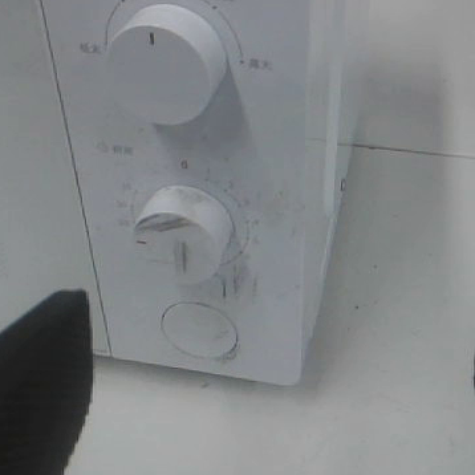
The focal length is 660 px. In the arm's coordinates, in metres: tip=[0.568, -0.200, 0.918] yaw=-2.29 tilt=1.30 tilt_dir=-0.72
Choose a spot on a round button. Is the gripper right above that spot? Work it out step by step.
Round button: at (198, 329)
Spot straight below the gripper: below the picture
Offset right in the picture: about -0.031 m
Offset up in the picture: about 0.120 m
Picture right, in the arm's axes = (cos(yaw), sin(yaw)) = (cos(-2.29), sin(-2.29)) = (-0.659, -0.752)
Picture up, in the arm's axes = (-sin(yaw), cos(yaw)) = (0.752, -0.659)
Move = offset right * picture right + offset up * picture up = -0.031 * (-0.659, -0.752) + 0.120 * (0.752, -0.659) = (0.111, -0.056) m
Goal = tip + move = (0.568, -0.200) + (0.111, -0.056) = (0.679, -0.256) m
Length of the move = sqrt(0.111^2 + (-0.056)^2) = 0.124 m
Lined up (within 0.02 m)? 0.124 >= 0.02, so no
